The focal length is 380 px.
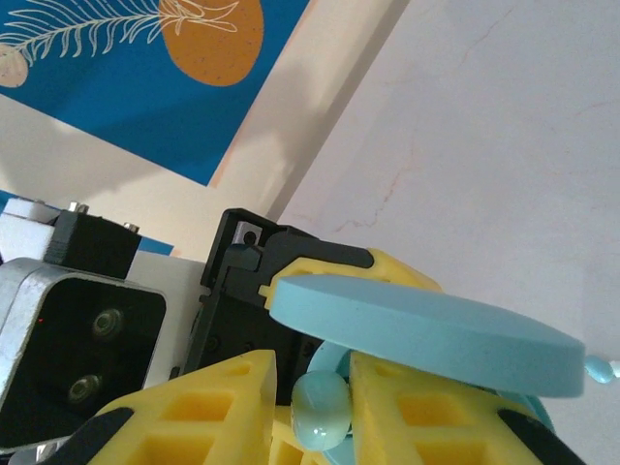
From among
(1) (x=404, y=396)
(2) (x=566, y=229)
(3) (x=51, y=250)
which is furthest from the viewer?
(2) (x=566, y=229)

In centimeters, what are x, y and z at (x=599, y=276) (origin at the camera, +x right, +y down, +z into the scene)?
(25.0, 3.8, 32.4)

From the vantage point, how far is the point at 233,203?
2.315 ft

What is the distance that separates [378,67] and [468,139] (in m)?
0.252

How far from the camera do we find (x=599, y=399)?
298 mm

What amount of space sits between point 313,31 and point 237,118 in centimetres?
19.4

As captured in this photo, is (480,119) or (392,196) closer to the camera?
(480,119)

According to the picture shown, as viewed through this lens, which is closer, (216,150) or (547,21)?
(547,21)

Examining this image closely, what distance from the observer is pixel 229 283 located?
0.138 meters

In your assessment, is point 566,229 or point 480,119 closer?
point 566,229

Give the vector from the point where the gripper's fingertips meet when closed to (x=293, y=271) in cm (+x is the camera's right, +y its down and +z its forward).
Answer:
(-0.6, -2.1, 2.8)

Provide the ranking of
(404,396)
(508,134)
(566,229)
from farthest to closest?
(508,134) > (566,229) > (404,396)

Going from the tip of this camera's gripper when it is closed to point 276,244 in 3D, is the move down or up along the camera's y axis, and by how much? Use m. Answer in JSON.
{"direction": "up", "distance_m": 0.030}

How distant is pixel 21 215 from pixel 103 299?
4.3cm

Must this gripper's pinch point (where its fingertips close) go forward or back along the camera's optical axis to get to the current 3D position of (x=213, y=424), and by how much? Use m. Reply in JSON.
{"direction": "back", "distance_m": 0.034}

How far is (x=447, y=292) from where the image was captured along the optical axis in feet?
1.376

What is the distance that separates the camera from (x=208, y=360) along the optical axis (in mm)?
135

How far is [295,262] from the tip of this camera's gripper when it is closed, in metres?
0.038

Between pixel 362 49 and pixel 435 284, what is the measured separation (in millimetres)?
678

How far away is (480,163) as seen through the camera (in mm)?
441

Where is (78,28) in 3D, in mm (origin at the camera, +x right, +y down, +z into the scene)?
(-296, -264, 487)

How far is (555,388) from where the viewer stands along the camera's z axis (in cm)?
5.7

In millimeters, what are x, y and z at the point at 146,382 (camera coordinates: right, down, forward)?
(-56, 52, 131)

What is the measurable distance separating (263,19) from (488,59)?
338 millimetres

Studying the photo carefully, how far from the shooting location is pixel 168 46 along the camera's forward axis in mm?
544

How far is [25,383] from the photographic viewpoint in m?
0.084

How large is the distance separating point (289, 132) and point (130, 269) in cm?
60.2
